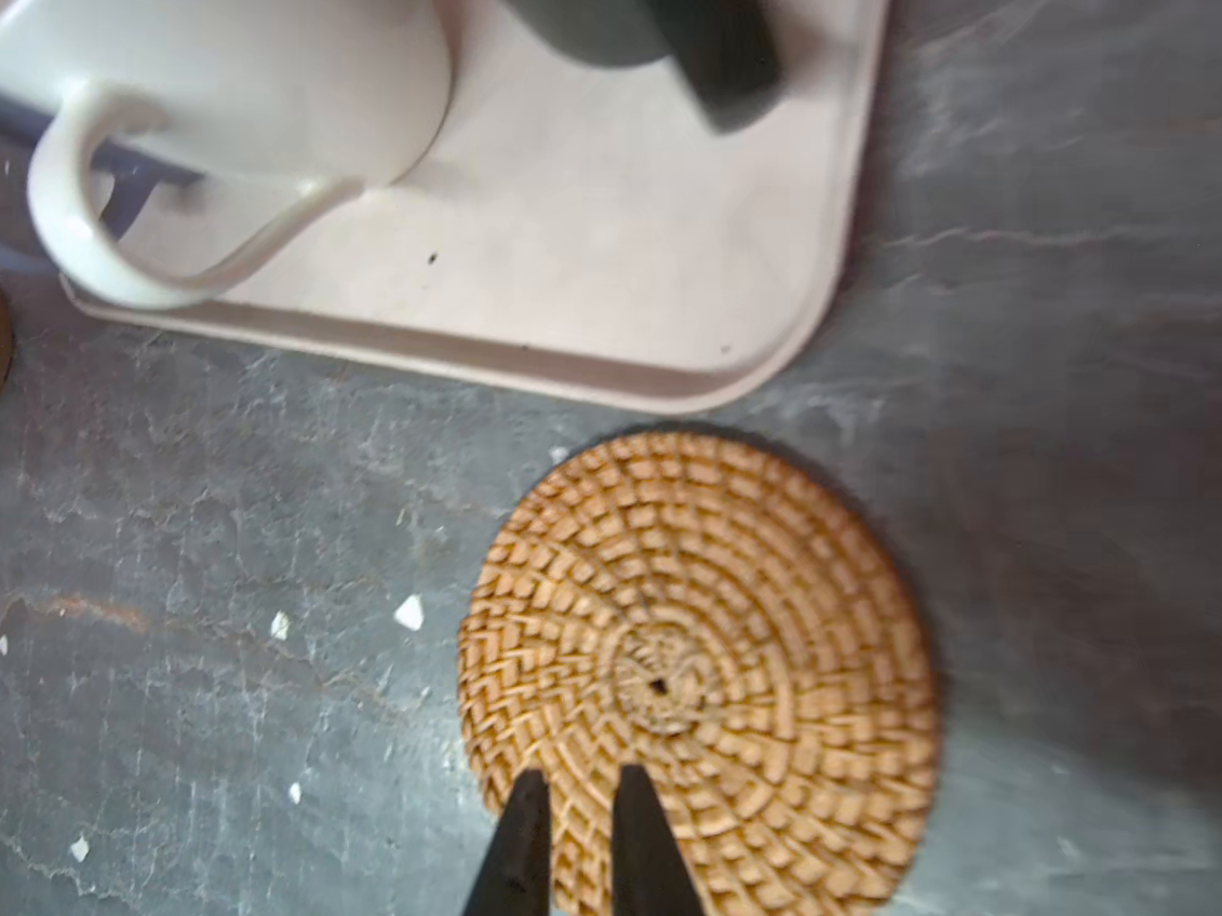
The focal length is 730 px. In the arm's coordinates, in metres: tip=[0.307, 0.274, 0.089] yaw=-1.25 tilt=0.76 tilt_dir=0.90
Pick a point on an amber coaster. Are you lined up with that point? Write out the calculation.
Amber coaster: pixel (694, 632)
Where the gripper would land if lowered straight down: (712, 697)
Error right in the image ~ -0.003 m
Error up in the image ~ 0.013 m
Image right, in the arm's axes = (cos(yaw), sin(yaw)) = (cos(-1.25), sin(-1.25)) = (0.315, -0.949)
Image up, in the arm's axes = (-sin(yaw), cos(yaw)) = (0.949, 0.315)
Move = error right * image right + error up * image up = -0.003 * (0.315, -0.949) + 0.013 * (0.949, 0.315) = (0.011, 0.007) m
New position = tip + move = (0.307, 0.274) + (0.011, 0.007) = (0.318, 0.281) m
Length of the move = sqrt(0.011**2 + 0.007**2) = 0.013 m
Lined up (within 0.02 m)? 0.013 < 0.02, so yes
